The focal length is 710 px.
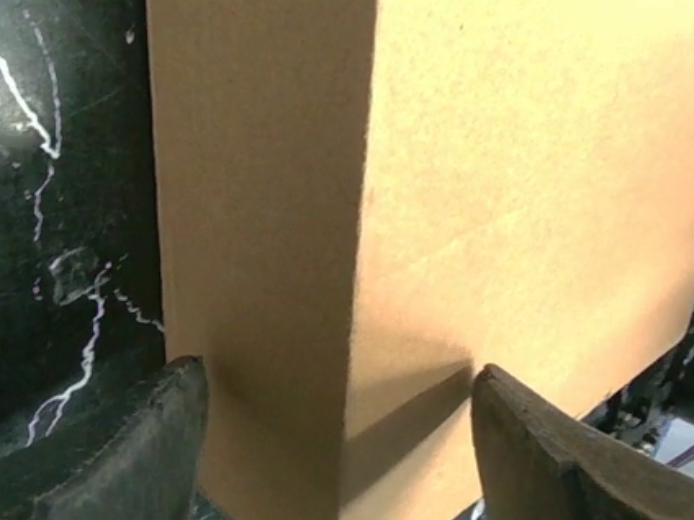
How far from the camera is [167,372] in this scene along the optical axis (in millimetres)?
133

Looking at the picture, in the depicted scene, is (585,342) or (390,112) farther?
(585,342)

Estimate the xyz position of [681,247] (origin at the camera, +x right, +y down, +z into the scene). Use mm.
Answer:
(108, -4, 226)

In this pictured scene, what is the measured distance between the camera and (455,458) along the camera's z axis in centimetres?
15.7

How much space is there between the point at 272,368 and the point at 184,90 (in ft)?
0.173

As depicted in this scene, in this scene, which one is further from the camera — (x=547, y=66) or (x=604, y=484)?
(x=547, y=66)

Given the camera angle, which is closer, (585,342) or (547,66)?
(547,66)

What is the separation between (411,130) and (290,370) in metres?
0.048

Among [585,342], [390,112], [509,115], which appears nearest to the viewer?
[390,112]

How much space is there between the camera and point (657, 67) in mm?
164

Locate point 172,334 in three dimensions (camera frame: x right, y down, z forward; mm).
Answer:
(-38, 16, 155)

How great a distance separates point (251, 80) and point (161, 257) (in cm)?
5.1

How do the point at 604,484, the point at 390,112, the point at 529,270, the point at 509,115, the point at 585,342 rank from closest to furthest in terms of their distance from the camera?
the point at 604,484 → the point at 390,112 → the point at 509,115 → the point at 529,270 → the point at 585,342

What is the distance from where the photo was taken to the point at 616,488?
79 mm

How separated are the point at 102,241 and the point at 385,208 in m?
0.069

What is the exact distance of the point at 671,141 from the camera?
0.187 metres

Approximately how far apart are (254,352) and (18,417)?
5.5cm

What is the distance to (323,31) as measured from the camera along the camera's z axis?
0.100 metres

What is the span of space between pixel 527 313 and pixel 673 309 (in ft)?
0.381

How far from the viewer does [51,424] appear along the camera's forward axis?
0.500 ft

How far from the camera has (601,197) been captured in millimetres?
165

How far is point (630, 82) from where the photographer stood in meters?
0.155

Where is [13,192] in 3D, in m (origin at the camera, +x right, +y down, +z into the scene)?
(-0.061, -0.012, 0.130)
